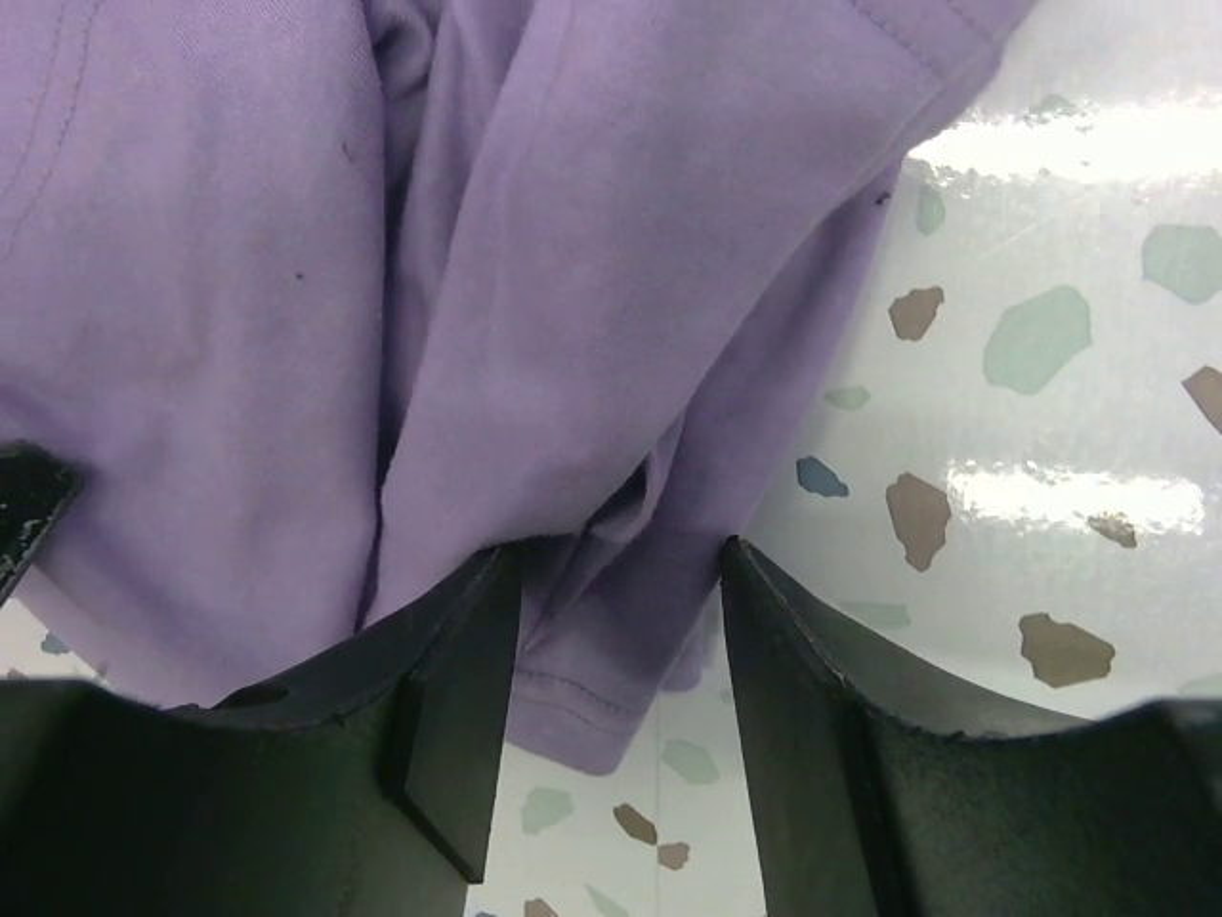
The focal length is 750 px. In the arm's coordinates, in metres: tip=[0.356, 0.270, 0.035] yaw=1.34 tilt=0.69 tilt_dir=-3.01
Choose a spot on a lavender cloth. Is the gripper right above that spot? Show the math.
Lavender cloth: at (384, 287)
Spot straight below the gripper: (619, 560)
Gap right in the picture ≈ -0.043 m
Gap up in the picture ≈ 0.053 m
Picture right, in the arm's axes = (cos(yaw), sin(yaw)) = (cos(1.34), sin(1.34)) = (0.229, 0.973)
Picture up, in the arm's axes = (-sin(yaw), cos(yaw)) = (-0.973, 0.229)
Move = gap right × picture right + gap up × picture up = -0.043 × (0.229, 0.973) + 0.053 × (-0.973, 0.229) = (-0.061, -0.030) m
Goal = tip + move = (0.356, 0.270) + (-0.061, -0.030) = (0.295, 0.240) m
Length of the move = √((-0.061)² + (-0.030)²) = 0.068 m
Lined up (within 0.02 m)? 0.068 ≥ 0.02, so no
